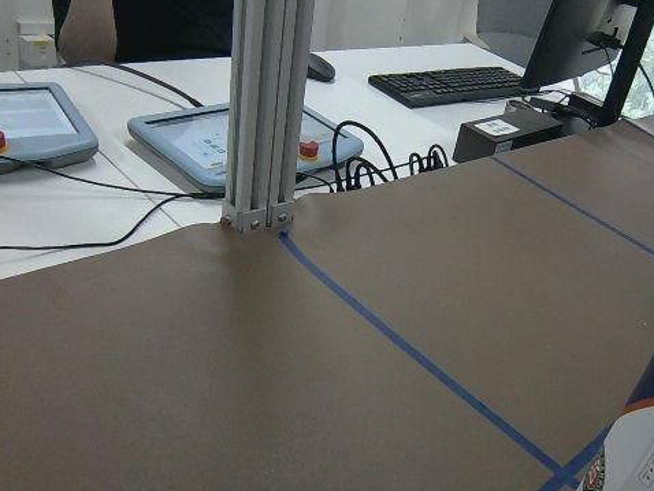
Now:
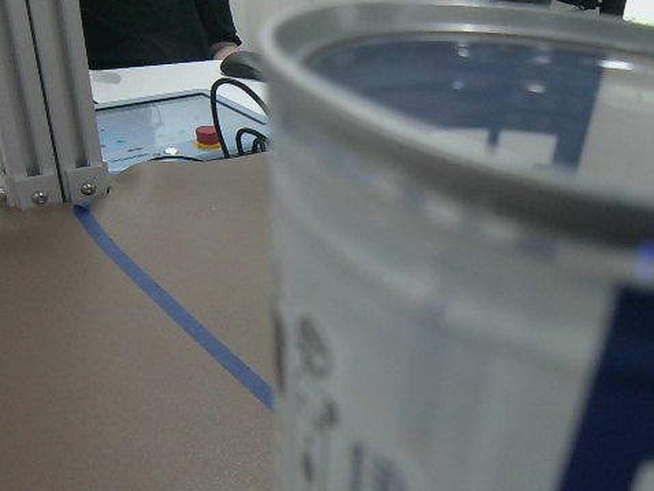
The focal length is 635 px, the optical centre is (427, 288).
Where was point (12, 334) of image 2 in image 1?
[282, 331]
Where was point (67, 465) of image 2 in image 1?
[355, 420]
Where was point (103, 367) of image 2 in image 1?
[347, 358]
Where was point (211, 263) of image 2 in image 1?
[382, 283]
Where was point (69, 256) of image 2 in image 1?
[288, 272]
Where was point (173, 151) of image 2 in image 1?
hidden
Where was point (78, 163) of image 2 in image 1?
[279, 199]
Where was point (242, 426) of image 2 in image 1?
[443, 401]
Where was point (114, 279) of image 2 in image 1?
[325, 293]
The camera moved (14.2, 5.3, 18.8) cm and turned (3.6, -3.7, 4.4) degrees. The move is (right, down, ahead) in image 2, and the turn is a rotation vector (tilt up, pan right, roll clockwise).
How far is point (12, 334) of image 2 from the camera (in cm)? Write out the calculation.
In image 1: (282, 331)
Lens distortion: small
With the camera's turn undone = (282, 331) rotated by (-3.6, 3.7, -4.4) degrees = (329, 380)
Parallax in x = 329 - 12 = 317 px
Pixels from centre = 329 - 427 = -98 px
Depth = (focal length × move right - pixels from centre × move ahead) / parallax = (635 × 14.2 - (-98) × 18.8) / 317 = (9017 - (-1842.4)) / 317 = 10859.4 / 317 = 34.3 cm
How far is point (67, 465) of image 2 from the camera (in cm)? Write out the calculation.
In image 1: (355, 420)
Lens distortion: small
With the camera's turn undone = (355, 420) rotated by (-3.6, 3.7, -4.4) degrees = (407, 465)
Parallax in x = 407 - 67 = 340 px
Pixels from centre = 407 - 427 = -20 px
Depth = (focal length × move right - pixels from centre × move ahead) / parallax = (635 × 14.2 - (-20) × 18.8) / 340 = (9017 - (-376)) / 340 = 9393 / 340 = 27.6 cm
